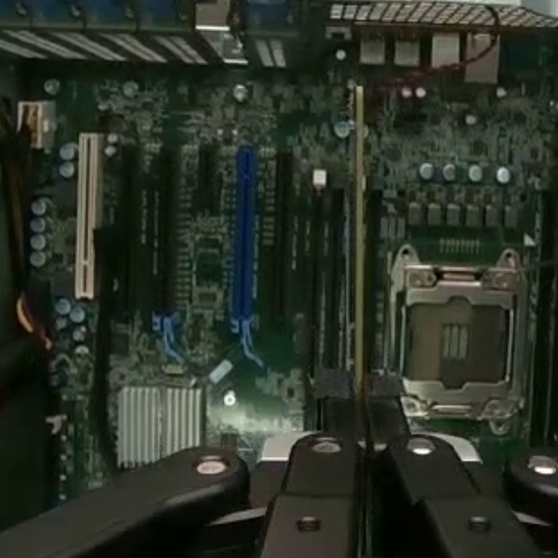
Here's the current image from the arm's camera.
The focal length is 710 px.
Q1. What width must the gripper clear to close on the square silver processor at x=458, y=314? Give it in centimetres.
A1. 7.3 centimetres

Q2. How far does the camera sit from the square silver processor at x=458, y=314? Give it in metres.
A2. 0.383 metres

